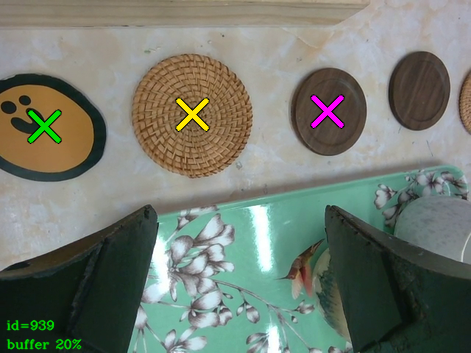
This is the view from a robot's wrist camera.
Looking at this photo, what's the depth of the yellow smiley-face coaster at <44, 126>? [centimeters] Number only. 22.3
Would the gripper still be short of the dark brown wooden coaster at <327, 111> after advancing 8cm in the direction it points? Yes.
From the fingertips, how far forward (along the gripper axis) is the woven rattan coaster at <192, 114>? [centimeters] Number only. 12.5
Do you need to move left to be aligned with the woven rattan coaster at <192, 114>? Yes.
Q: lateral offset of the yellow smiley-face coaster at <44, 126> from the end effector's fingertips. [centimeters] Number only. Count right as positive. -15.4
